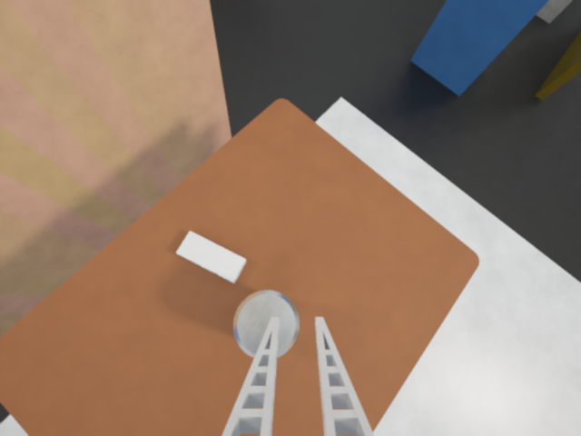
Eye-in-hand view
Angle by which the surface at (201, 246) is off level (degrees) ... 0
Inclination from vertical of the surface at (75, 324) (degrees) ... 90
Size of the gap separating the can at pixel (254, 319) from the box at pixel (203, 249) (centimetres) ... 3.3
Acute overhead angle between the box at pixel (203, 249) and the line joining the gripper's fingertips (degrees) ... 26
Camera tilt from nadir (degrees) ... 18
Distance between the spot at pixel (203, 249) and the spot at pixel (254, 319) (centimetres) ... 15.4
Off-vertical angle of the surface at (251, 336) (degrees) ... 90
